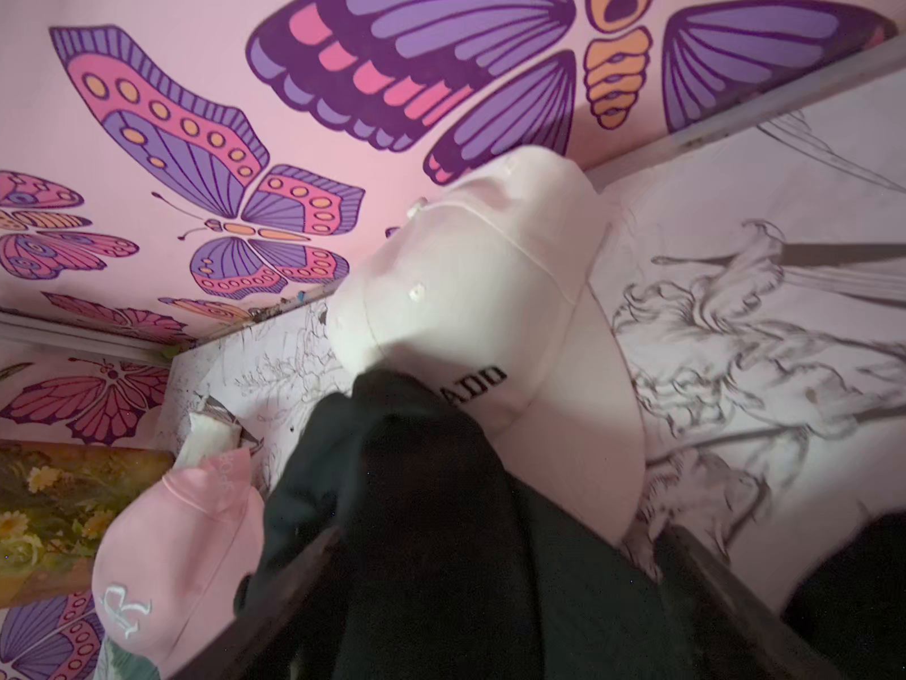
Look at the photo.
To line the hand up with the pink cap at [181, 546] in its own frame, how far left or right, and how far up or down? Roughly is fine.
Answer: left 0.25 metres, then down 0.18 metres
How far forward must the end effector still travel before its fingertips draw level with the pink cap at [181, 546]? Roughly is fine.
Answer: 0.13 metres
